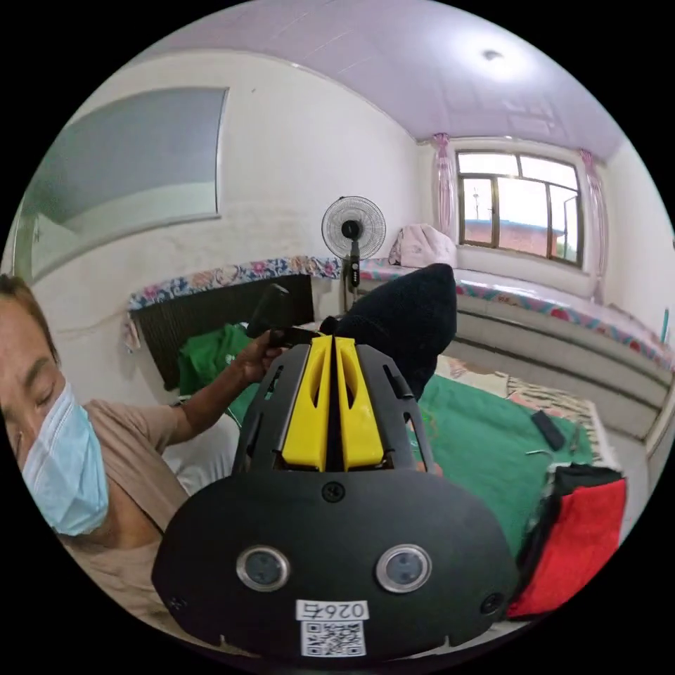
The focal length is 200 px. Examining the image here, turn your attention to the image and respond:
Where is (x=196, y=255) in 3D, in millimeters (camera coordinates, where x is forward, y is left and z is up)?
(1123, 1038, 616)

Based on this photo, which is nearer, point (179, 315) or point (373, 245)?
point (179, 315)

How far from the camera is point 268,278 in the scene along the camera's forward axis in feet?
4.748

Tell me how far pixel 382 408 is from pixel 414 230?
3.068 meters

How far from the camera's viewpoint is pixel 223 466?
508 mm

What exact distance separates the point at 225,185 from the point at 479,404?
2133 millimetres

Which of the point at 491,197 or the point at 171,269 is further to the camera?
the point at 491,197

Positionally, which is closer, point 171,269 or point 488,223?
point 171,269

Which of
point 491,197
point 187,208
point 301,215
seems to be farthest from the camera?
point 491,197

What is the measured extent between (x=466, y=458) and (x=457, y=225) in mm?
3679

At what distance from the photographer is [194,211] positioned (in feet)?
3.298

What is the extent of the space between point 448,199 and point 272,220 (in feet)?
9.757

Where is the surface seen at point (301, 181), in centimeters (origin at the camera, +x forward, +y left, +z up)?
(149.0, 36.4, 150.3)

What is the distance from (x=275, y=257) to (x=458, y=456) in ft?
5.831

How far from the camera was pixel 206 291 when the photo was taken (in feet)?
3.824

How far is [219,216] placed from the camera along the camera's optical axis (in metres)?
1.144

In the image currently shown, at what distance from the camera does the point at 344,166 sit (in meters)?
1.718

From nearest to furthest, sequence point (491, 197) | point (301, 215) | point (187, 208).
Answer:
point (187, 208)
point (301, 215)
point (491, 197)

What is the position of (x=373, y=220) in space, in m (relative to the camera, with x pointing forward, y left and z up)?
(1.317, -0.250, 0.909)

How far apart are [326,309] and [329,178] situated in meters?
1.428

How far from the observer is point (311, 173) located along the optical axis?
1517 mm

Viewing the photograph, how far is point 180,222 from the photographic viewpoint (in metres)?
0.965

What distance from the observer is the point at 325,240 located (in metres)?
1.496
